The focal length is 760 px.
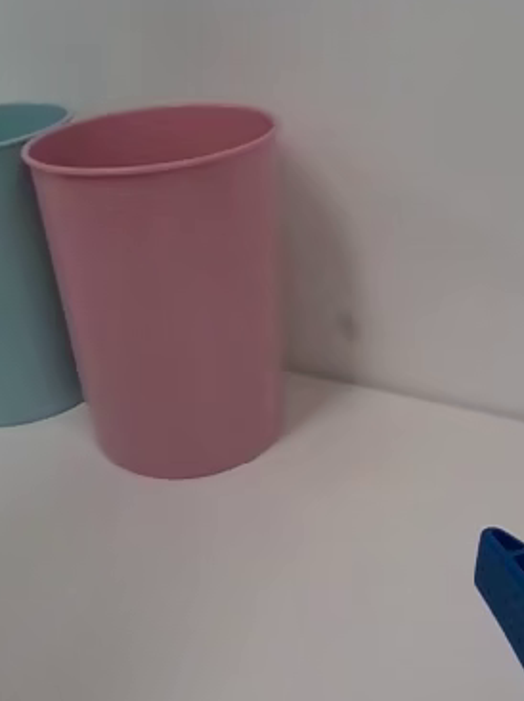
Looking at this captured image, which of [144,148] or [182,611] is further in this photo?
[144,148]

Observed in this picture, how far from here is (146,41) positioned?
1.819ft

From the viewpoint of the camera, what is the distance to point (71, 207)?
42.9cm

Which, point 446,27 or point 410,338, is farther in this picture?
point 410,338

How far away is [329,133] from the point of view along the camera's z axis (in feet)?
1.72

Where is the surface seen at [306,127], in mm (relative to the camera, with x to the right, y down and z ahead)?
(31, -156, 530)

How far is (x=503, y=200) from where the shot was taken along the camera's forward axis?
49.3 cm

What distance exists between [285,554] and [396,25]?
33.0 cm

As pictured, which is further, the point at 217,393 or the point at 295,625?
the point at 217,393

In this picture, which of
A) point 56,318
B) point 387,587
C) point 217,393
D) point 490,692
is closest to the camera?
point 490,692

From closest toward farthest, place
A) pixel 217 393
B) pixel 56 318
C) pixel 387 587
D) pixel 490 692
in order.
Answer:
pixel 490 692 < pixel 387 587 < pixel 217 393 < pixel 56 318

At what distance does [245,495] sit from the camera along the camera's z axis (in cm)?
49.9

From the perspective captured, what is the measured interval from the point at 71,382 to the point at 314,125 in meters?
0.27

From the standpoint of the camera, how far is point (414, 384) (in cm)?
59.0

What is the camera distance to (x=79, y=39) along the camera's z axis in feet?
1.90

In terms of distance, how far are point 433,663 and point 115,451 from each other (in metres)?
0.25

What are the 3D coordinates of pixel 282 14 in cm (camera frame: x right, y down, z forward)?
(1.3, -22.3, 50.0)

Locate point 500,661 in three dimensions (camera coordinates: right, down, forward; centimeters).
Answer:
(11.7, 15.3, 38.1)

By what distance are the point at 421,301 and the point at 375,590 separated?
0.715 ft

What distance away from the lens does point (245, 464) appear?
1.732ft

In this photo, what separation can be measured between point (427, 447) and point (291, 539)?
130 millimetres

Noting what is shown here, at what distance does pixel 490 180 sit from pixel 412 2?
12.0 cm

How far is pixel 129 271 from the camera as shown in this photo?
0.44 metres
